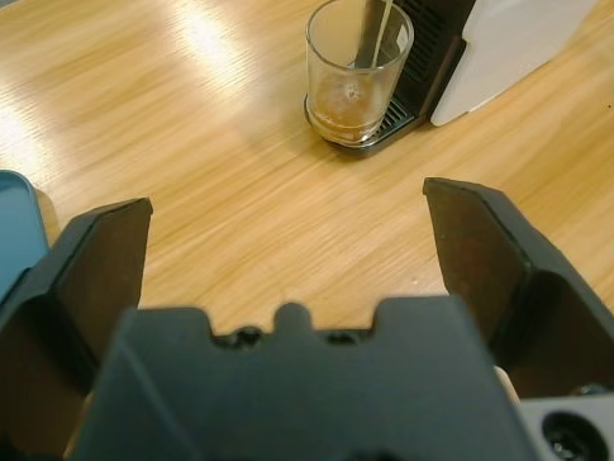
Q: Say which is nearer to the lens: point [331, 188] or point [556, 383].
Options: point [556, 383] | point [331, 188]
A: point [556, 383]
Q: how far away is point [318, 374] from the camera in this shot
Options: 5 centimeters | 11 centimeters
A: 5 centimeters
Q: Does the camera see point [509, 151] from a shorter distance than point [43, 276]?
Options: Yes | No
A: No
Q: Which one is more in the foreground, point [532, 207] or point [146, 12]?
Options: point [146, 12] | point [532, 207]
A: point [532, 207]
